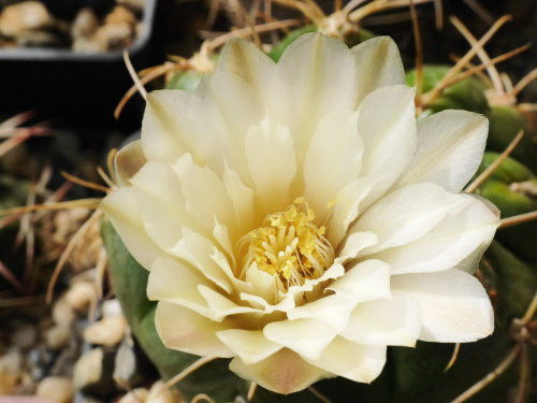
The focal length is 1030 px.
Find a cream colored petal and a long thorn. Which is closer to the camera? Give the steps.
Cream colored petal: pixel (313, 86), depth: about 14.4 cm
Long thorn: pixel (494, 163), depth: about 16.5 cm
Depths: 14.4 < 16.5
Closer to the camera: cream colored petal
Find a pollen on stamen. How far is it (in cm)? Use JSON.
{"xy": [288, 246], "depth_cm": 15.2}
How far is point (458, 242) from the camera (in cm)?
13.6
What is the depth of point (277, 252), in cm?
15.6
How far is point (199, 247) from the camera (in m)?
0.139
